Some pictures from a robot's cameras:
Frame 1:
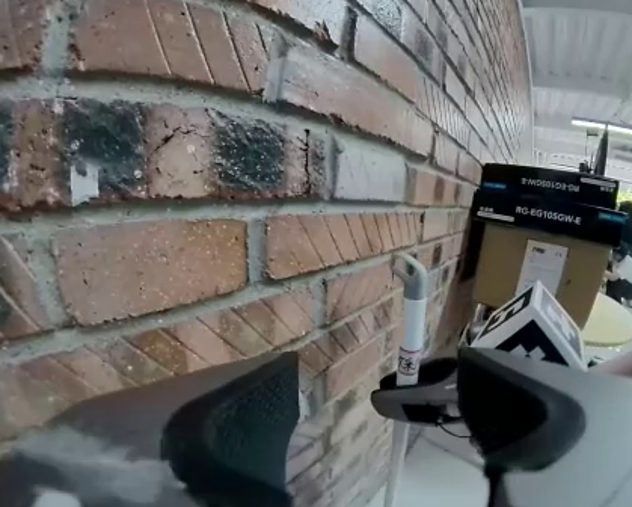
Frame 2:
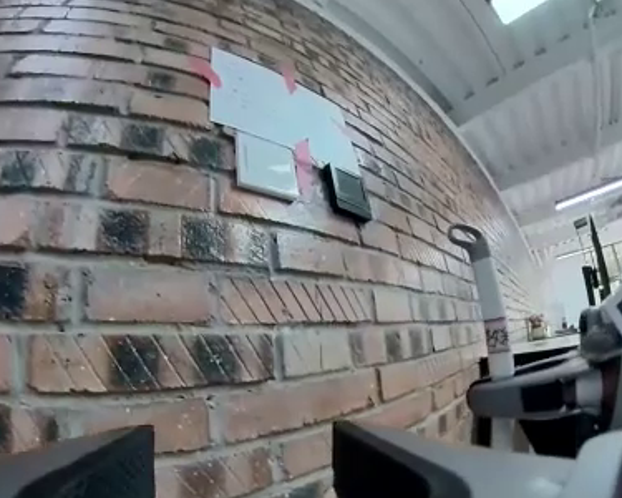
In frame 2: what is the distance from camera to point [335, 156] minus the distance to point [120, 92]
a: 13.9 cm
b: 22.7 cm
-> b
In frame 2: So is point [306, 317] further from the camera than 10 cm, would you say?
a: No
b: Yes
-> b
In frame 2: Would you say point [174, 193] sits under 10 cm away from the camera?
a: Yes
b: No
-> b
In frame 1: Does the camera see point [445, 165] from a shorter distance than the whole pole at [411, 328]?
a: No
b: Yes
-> a
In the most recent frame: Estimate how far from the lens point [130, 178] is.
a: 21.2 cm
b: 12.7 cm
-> a
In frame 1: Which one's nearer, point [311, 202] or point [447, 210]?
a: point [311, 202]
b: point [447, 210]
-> a
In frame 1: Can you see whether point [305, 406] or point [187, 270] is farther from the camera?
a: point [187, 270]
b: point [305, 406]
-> b
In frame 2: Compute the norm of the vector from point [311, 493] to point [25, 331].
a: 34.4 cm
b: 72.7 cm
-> a
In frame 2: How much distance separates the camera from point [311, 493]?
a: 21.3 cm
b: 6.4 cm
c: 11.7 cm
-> a
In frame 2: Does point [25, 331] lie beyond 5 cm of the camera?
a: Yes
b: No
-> a
